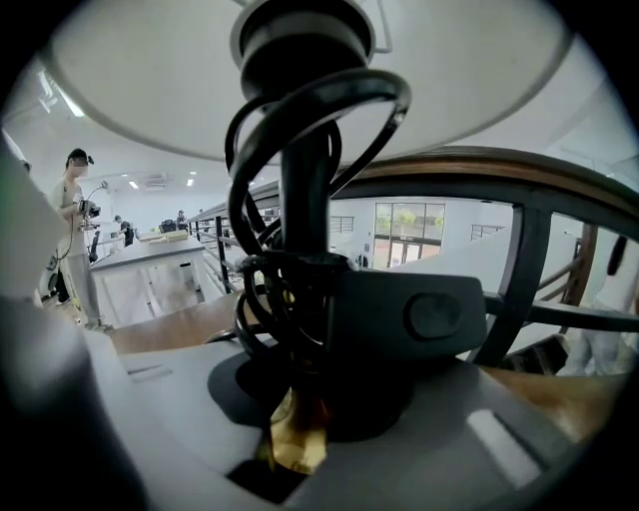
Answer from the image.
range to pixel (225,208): 81.0 cm
